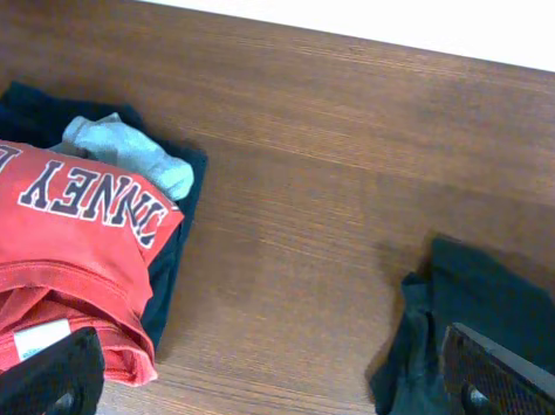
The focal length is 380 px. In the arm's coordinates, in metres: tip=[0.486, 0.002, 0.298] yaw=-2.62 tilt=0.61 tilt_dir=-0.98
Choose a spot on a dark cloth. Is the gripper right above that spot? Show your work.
Dark cloth: pixel (467, 292)
Spot straight below the gripper: (287, 288)
Offset right in the picture ≈ 0.177 m
Offset up in the picture ≈ -0.003 m
Picture right, in the arm's axes = (cos(yaw), sin(yaw)) = (cos(-2.62), sin(-2.62)) = (-0.867, -0.498)
Picture up, in the arm's axes = (-sin(yaw), cos(yaw)) = (0.498, -0.867)
Move = offset right × picture right + offset up × picture up = 0.177 × (-0.867, -0.498) + (-0.003) × (0.498, -0.867) = (-0.155, -0.086) m
Target = tip + move = (0.486, 0.002) + (-0.155, -0.086) = (0.331, -0.084) m
Distance to move = √((-0.155)² + (-0.086)²) = 0.177 m
Lined up (within 0.02 m)? 0.177 ≥ 0.02, so no
